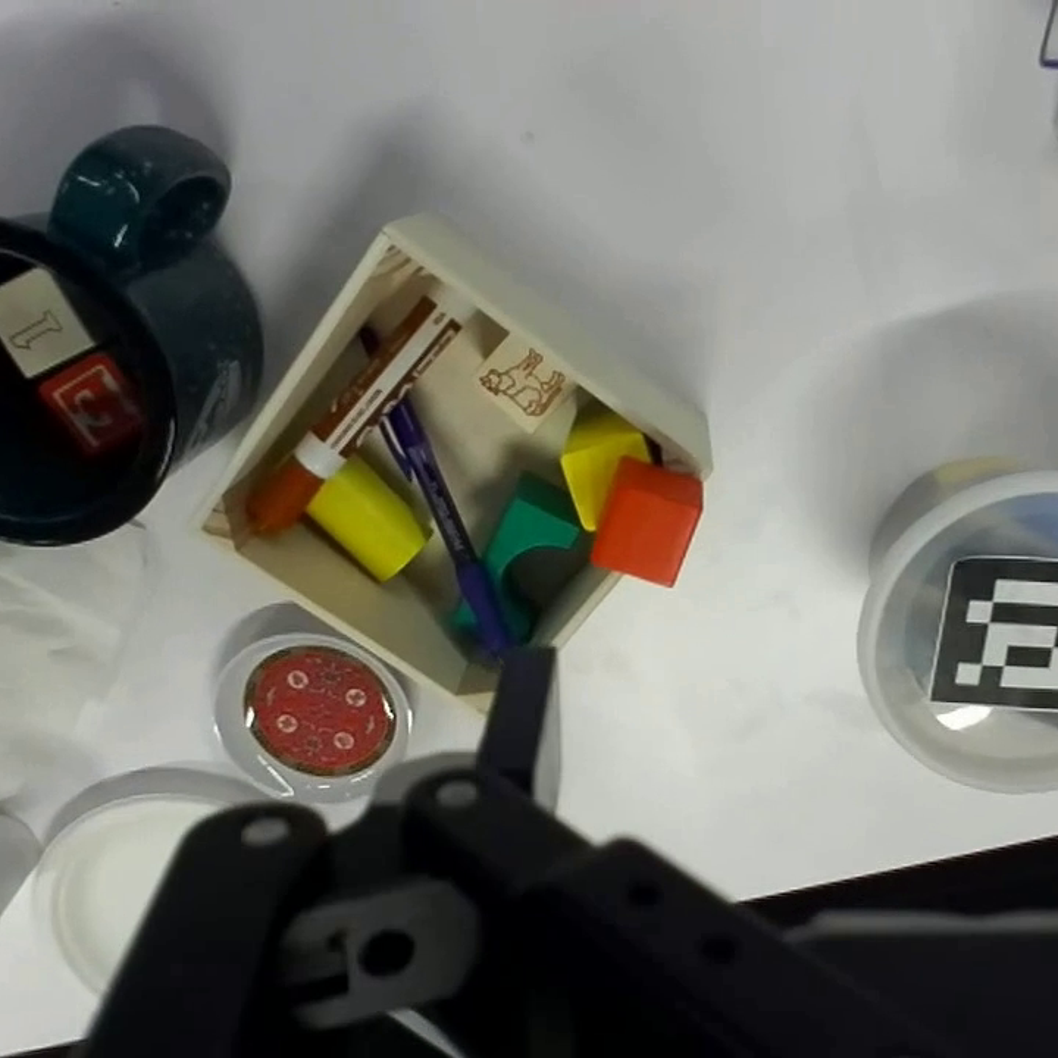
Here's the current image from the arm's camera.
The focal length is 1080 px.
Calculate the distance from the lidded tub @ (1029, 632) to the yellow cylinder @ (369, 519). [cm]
25
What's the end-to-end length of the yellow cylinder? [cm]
4
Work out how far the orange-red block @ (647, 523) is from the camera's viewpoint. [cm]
35
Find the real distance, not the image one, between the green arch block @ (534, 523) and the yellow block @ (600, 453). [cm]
5
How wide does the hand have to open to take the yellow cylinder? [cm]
3
